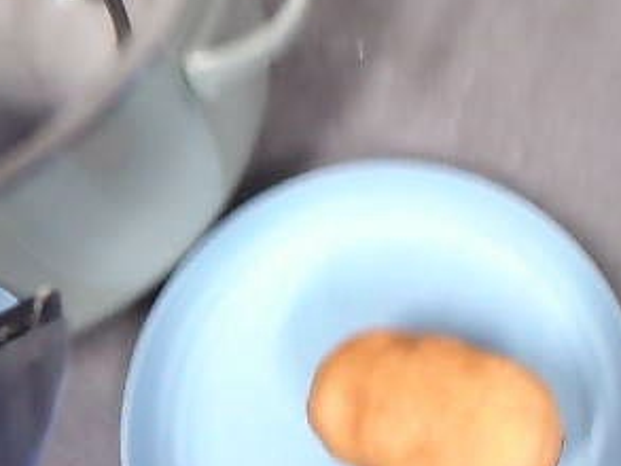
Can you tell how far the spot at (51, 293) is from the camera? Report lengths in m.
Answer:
about 0.352m
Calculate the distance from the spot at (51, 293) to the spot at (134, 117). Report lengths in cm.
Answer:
about 7.5cm
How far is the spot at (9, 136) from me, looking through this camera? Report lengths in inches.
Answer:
about 17.4in
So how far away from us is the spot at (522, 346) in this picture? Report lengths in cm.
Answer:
about 39.3cm
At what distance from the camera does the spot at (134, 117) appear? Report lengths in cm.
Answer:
about 31.9cm
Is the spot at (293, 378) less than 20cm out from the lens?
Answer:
no
